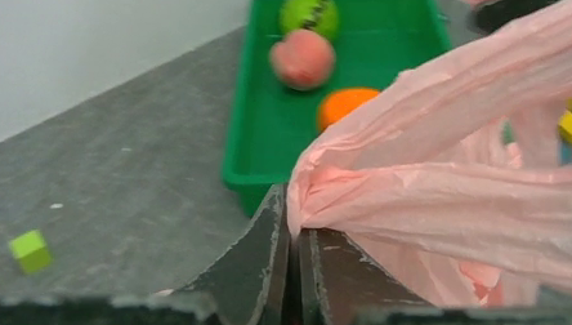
From the viewpoint of this photo, the point at column 168, row 176 is 23 inches away.
The point at column 425, row 142 has a depth from the camera of 5 inches.
Relative to the camera, the point at column 10, row 66 sits at a depth of 25 inches.
Looking at the point at column 244, row 288 and the point at column 340, row 8, what sits nearer the lens is the point at column 244, row 288.
